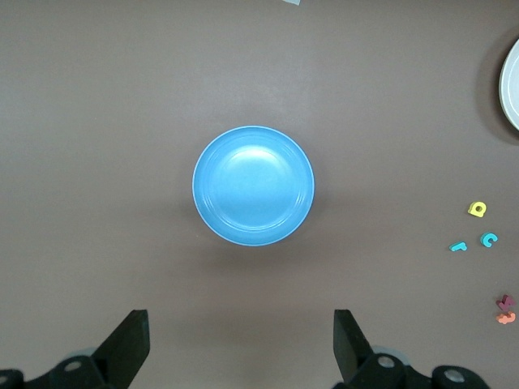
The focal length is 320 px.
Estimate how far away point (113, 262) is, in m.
0.555
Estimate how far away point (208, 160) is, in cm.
51.0
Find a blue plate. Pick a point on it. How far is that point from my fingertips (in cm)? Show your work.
Where the fingertips would meet: at (242, 316), depth ≈ 16.4 cm
Blue plate: at (253, 177), depth ≈ 52.5 cm
Ahead = object depth − fingertip depth = 52.5 − 16.4 = 36.1 cm
Right of the fingertips ≈ -0.4 cm
Down from the fingertips ≈ -9.6 cm
Distance = √(ahead² + right² + down²) = √(36.1² + (-0.4)² + (-9.6)²) = 37.4 cm
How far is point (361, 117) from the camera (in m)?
0.516
